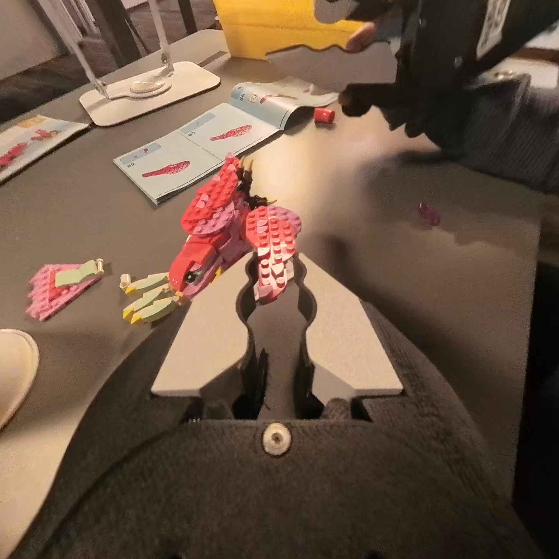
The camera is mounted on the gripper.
From the camera's viewpoint, the closer of the red-and-pink brick wing at (273, 242) and the surface at (145, 311) is the red-and-pink brick wing at (273, 242).
The range from the camera to the surface at (127, 33) is 2070mm.
Checking the brick bird at (211, 235) against the surface at (163, 257), the one with less depth is the brick bird at (211, 235).
How much farther the surface at (348, 149) is than the surface at (514, 117) from the camera: 82mm.
The distance from the camera to the surface at (471, 339) comes out to 167mm.
The camera is separated from the surface at (457, 99) by 221mm.
